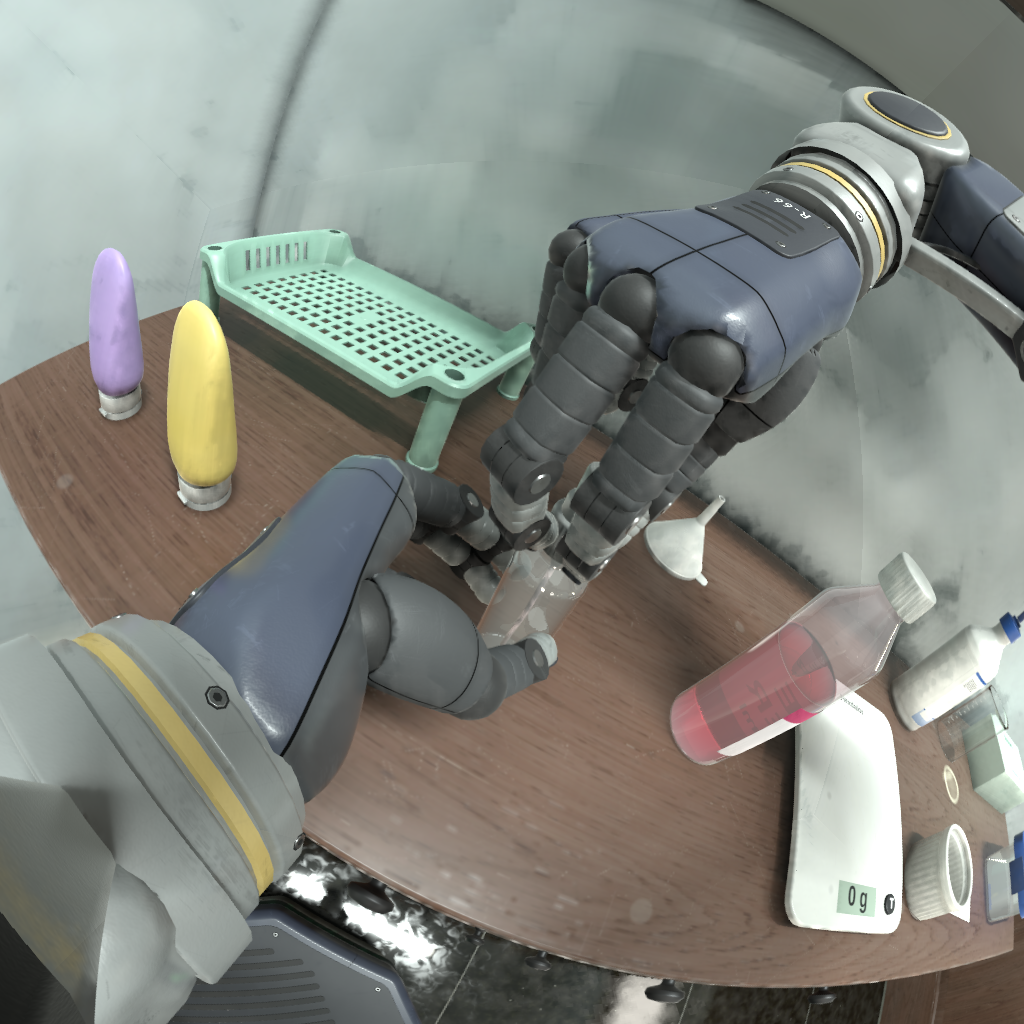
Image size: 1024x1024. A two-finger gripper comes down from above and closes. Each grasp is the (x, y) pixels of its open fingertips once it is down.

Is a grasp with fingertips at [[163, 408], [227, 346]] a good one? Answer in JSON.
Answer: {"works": true}

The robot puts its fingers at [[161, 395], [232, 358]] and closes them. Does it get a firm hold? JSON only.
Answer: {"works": true}

